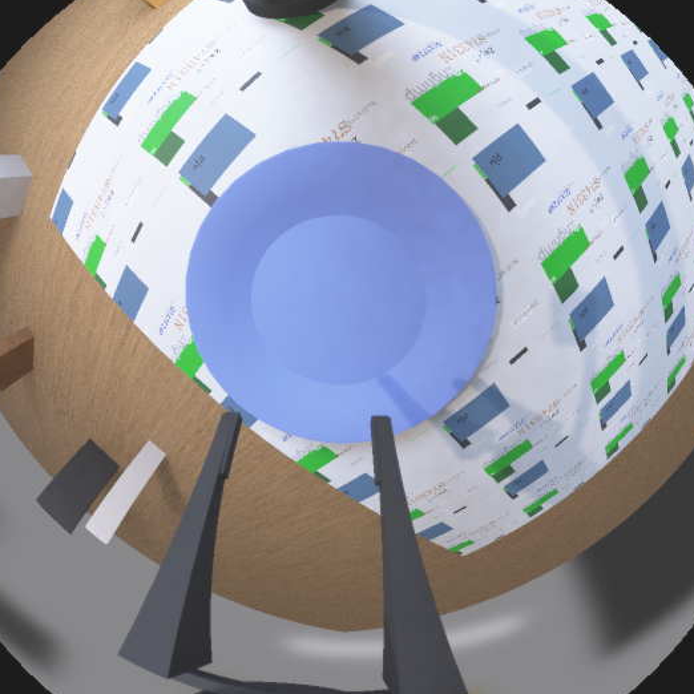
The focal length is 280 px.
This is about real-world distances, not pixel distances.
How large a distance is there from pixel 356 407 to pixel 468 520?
281 mm

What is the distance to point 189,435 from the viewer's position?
1193mm

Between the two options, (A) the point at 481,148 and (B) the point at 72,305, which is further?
(B) the point at 72,305

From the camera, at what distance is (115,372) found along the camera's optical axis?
3.522ft

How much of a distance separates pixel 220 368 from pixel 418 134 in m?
0.242

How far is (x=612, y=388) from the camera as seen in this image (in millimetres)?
231

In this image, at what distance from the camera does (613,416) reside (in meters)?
0.248

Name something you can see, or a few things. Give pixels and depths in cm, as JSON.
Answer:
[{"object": "plate", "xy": [341, 291], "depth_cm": 20.3}]

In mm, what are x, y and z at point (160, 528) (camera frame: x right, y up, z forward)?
(-1732, -1675, 1751)

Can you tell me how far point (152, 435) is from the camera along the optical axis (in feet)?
4.013

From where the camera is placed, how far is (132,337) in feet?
3.245

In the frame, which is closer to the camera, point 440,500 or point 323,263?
point 323,263

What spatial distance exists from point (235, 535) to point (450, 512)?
1.974 m

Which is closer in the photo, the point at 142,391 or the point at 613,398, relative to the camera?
the point at 613,398

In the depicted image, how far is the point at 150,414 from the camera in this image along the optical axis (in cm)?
115.9

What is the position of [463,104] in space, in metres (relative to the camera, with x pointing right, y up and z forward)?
(0.090, 0.187, 0.141)

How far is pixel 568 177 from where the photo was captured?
0.153 metres

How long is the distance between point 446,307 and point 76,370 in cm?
193.0
